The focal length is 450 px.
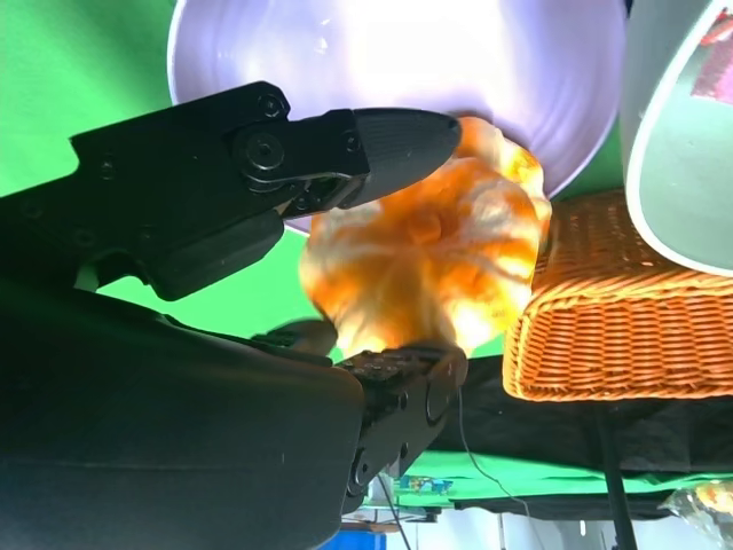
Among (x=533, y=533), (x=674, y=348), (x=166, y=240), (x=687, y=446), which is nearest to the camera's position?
(x=166, y=240)

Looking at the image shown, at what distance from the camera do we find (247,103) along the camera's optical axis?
0.263 feet

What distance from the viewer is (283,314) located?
16.34 inches

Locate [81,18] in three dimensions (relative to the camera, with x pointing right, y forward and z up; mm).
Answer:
(-122, 183, 107)

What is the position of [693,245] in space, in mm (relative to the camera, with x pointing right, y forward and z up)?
(125, 172, 11)

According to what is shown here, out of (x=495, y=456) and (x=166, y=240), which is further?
(x=495, y=456)

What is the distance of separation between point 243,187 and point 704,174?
199 millimetres

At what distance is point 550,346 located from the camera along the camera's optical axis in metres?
0.374

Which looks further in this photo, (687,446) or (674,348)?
(687,446)

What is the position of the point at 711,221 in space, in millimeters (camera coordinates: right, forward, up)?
(140, 182, 22)

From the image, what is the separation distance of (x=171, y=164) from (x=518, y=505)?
4.389 ft

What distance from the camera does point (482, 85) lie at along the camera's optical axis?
211 millimetres

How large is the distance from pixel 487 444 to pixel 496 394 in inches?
3.56

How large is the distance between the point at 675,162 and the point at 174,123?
0.194 meters

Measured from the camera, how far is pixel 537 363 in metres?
0.374

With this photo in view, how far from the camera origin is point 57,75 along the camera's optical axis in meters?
0.205

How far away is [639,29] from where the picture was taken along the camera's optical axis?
0.130m

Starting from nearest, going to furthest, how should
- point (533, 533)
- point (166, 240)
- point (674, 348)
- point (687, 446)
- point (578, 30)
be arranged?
1. point (166, 240)
2. point (578, 30)
3. point (674, 348)
4. point (687, 446)
5. point (533, 533)

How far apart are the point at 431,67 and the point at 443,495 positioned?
1065mm

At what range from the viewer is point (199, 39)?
180 millimetres

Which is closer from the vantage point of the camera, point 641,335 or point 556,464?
point 641,335

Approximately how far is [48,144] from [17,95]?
0.031 metres

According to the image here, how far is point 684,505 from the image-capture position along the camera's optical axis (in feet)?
2.854
